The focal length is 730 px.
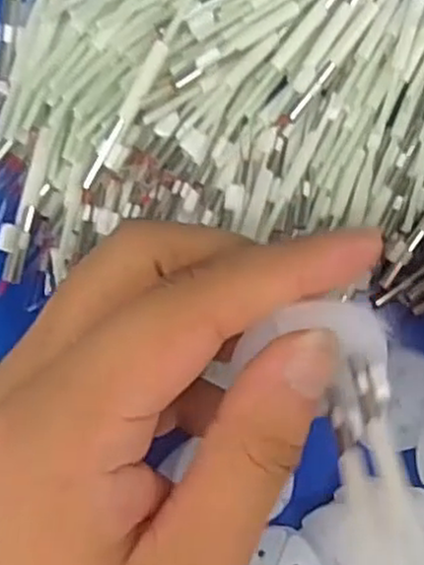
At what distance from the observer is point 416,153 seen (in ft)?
0.786

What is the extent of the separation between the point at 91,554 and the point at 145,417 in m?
0.029

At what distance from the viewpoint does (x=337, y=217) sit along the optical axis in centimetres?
24.0

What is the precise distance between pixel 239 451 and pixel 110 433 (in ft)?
0.089

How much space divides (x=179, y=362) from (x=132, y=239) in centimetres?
3.8

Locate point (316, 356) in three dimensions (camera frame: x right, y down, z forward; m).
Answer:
(0.023, 0.017, 0.160)

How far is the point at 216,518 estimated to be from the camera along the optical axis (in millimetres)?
153

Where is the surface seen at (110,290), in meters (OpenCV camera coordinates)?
(-0.023, 0.002, 0.173)

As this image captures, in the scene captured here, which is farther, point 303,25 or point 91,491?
point 303,25

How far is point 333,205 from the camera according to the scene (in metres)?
0.240

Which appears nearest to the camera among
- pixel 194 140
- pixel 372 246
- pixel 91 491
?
pixel 91 491

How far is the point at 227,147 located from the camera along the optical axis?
234mm

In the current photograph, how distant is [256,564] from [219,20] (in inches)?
6.93

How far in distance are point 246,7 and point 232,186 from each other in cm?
5.4

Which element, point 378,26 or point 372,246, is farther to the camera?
point 378,26

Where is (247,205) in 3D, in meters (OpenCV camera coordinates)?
(0.012, -0.024, 0.229)

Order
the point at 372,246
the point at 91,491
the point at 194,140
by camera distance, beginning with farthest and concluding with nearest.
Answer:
the point at 194,140 → the point at 372,246 → the point at 91,491

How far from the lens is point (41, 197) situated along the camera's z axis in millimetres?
232

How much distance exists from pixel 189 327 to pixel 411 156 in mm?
124

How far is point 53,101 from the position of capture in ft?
0.723

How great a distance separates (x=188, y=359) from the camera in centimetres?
15.5

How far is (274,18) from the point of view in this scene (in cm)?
23.0

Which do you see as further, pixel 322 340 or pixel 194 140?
pixel 194 140
